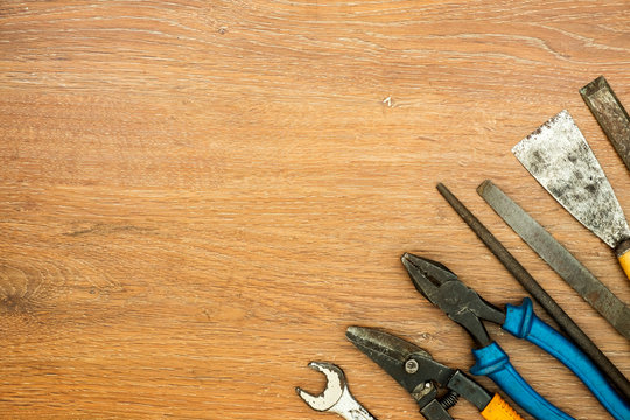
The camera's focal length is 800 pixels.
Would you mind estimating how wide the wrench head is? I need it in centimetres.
3 cm
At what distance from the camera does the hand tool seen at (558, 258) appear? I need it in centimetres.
51 cm
